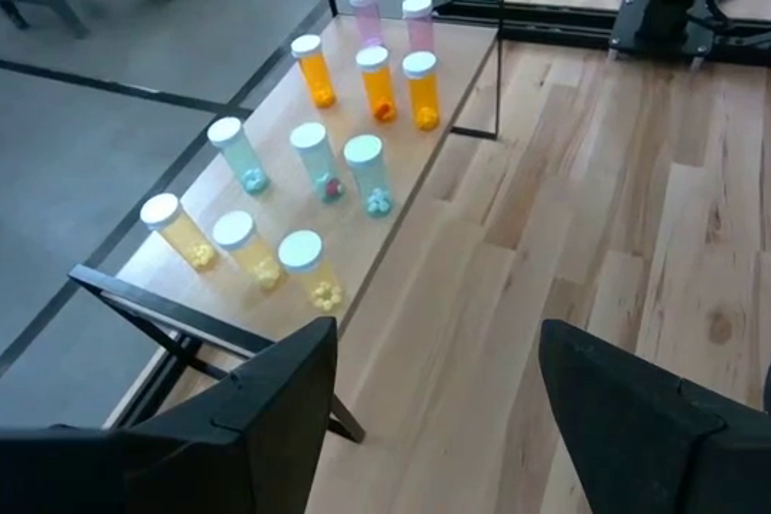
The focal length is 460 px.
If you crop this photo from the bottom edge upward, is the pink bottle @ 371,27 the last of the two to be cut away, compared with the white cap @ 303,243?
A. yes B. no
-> A
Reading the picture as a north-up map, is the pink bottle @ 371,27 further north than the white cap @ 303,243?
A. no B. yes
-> B
